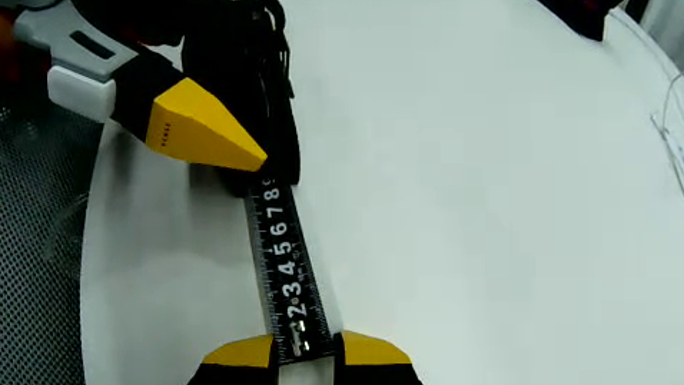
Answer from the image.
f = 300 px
width of the tape measure @ (292, 302)? In centimeters, please. Round it. Digits only.
=> 2
How far off is the tape measure @ (292, 302) from whoever took this picture? In centimeters, please. Round it. Digits only.
=> 11
